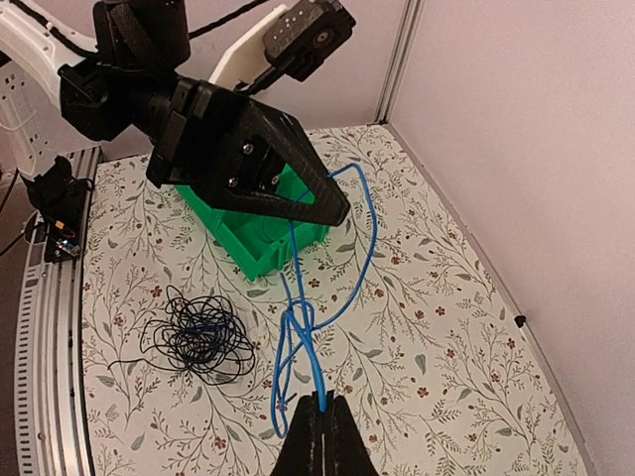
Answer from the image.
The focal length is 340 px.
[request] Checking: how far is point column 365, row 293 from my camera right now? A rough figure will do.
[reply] Around 53 cm.
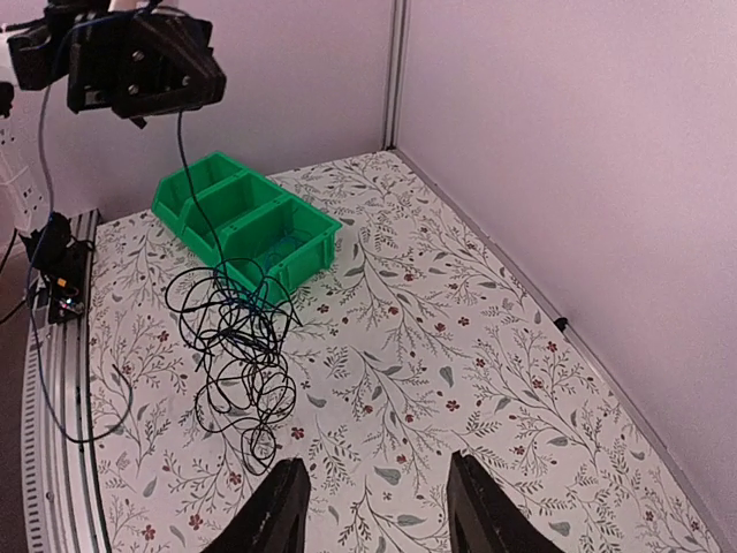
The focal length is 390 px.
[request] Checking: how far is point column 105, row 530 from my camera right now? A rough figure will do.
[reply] Around 33 cm.
